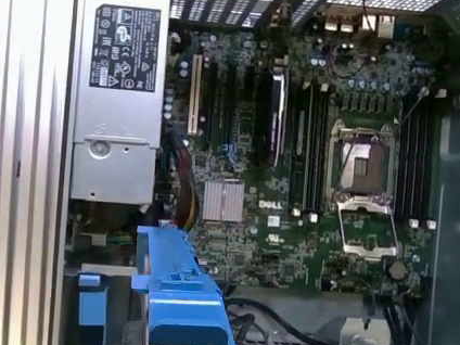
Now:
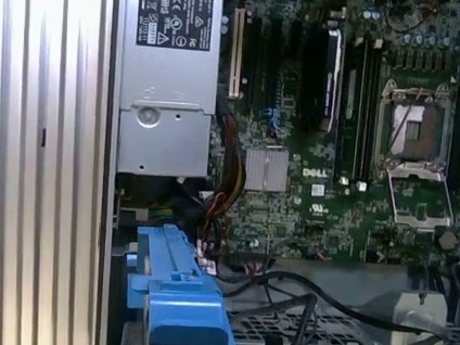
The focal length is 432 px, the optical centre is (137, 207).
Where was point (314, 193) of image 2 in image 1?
[270, 224]
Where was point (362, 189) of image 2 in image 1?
[314, 220]
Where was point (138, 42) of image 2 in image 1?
[91, 84]
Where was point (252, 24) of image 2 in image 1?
[209, 69]
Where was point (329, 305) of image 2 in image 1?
[287, 332]
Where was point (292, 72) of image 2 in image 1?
[247, 111]
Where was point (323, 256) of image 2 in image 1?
[279, 284]
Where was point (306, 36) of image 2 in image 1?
[259, 80]
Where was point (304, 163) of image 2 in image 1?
[260, 195]
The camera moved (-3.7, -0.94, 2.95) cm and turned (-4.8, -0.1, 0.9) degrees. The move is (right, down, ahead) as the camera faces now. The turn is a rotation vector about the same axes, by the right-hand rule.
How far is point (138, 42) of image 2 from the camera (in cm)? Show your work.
Same point in image 1: (91, 84)
Lens distortion: small
With the camera's turn undone = (91, 84) rotated by (4.8, 0.1, -0.9) degrees = (88, 45)
Parallax in x = 88 - 138 = -50 px
Pixels from centre = 88 - 137 = -49 px
Depth = (focal length * move right - pixels from centre * move ahead) / parallax = (432 * (-3.7) - (-49) * 2.95) / (-50) = (-1598.4 - (-144.55)) / (-50) = -1453.85 / (-50) = 29.1 cm
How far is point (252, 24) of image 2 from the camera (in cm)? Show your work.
Same point in image 1: (209, 69)
Lens distortion: small
With the camera's turn undone = (209, 69) rotated by (4.8, 0.1, -0.9) degrees = (210, 27)
Parallax in x = 210 - 252 = -42 px
Pixels from centre = 210 - 137 = 73 px
Depth = (focal length * move right - pixels from centre * move ahead) / parallax = (432 * (-3.7) - 73 * 2.95) / (-42) = (-1598.4 - 215.35) / (-42) = -1813.75 / (-42) = 43.2 cm
